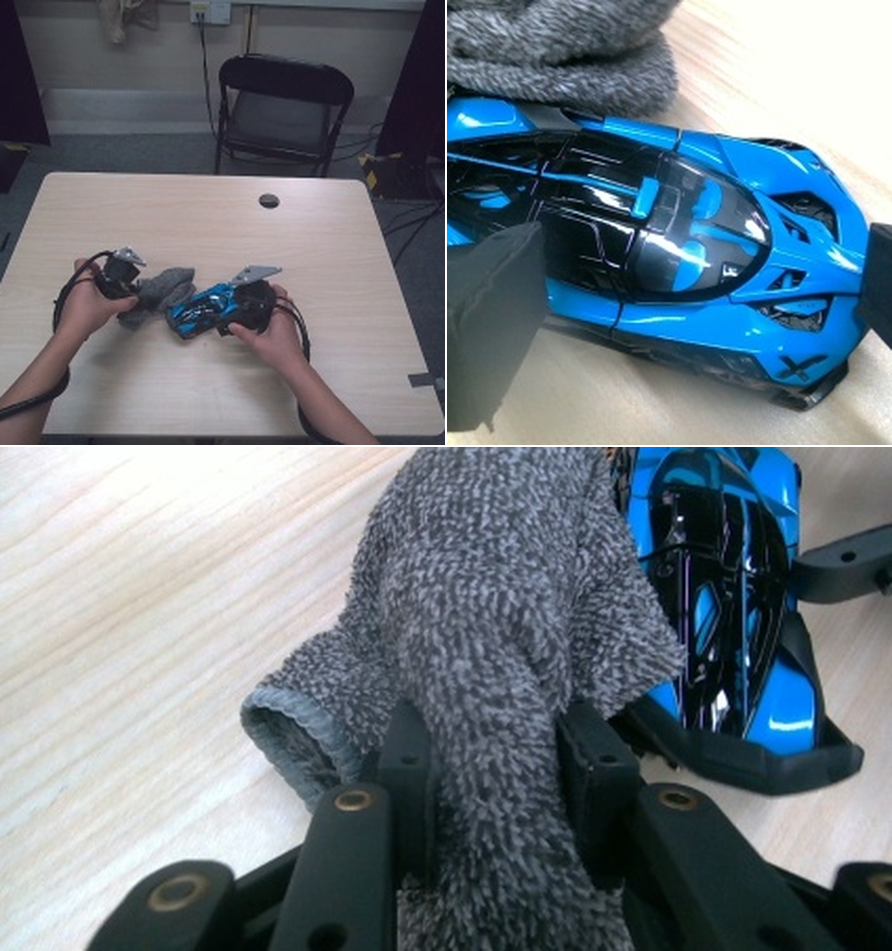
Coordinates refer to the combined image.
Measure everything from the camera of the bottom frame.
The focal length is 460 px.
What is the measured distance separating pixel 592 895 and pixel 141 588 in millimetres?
143

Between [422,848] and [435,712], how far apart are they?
0.072ft

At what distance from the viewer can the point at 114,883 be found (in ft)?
0.359

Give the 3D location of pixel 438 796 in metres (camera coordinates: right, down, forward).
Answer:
(-0.001, 0.016, 0.074)

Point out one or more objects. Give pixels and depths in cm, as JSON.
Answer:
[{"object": "grey terry cloth", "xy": [506, 606], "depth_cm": 7.8}]

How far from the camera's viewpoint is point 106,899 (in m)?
0.108

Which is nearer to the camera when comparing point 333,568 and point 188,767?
point 188,767

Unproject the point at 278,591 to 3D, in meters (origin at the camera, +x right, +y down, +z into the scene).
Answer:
(-0.051, -0.033, 0.141)

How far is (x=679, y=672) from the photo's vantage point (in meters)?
0.095

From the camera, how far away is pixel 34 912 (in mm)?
105

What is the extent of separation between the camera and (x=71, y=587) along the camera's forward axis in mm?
130

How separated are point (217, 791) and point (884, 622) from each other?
0.819 feet

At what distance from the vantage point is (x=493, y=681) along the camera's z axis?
7.5cm

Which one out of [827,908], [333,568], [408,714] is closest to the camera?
[827,908]

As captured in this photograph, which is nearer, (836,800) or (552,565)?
(552,565)

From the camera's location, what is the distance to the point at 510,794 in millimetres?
70

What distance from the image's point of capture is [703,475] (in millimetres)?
148
